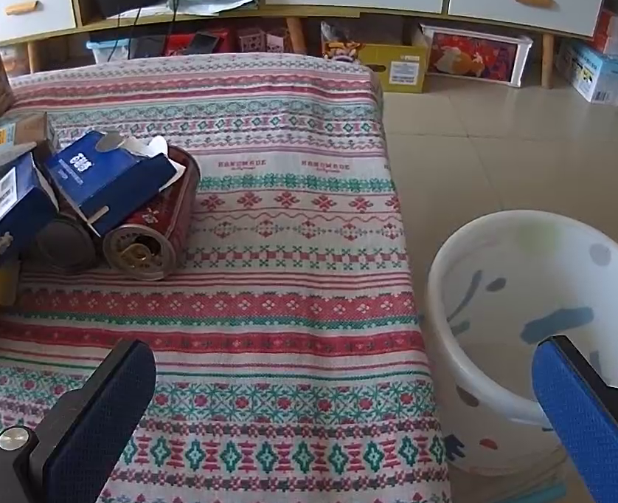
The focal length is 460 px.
Along the camera's viewing axis, the spot at pixel [369, 92] is 48.1 centimeters out.
Measured from the camera, the spot at pixel [370, 105] is 46.1 centimeters away.
The spot at pixel [36, 188] sits 23.2 centimeters from the camera.
The camera is separated from the spot at pixel [551, 50] by 112.9 centimeters.
The distance from the spot at pixel [102, 23] to the spot at pixel [265, 24] is 47.4 centimeters.
Of the spot at pixel [265, 24] and the spot at pixel [570, 144], the one in front from the camera's view is the spot at pixel [570, 144].
The spot at pixel [102, 23] sits 106.5 centimeters from the camera.
